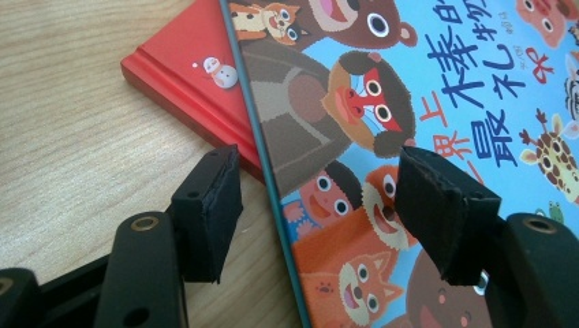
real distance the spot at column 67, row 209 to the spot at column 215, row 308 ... 5.4 cm.
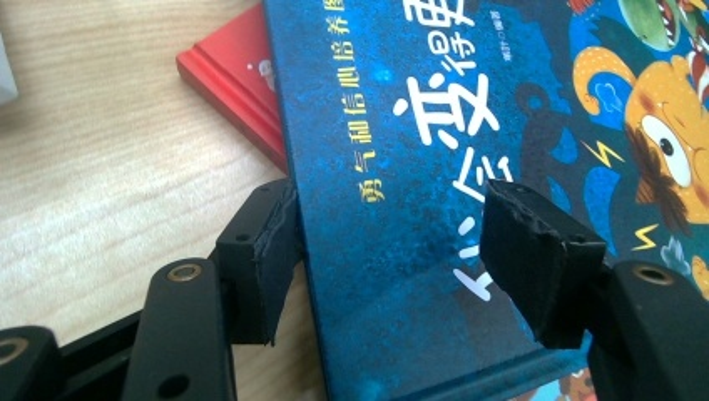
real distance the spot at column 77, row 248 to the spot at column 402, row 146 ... 10.0 cm.
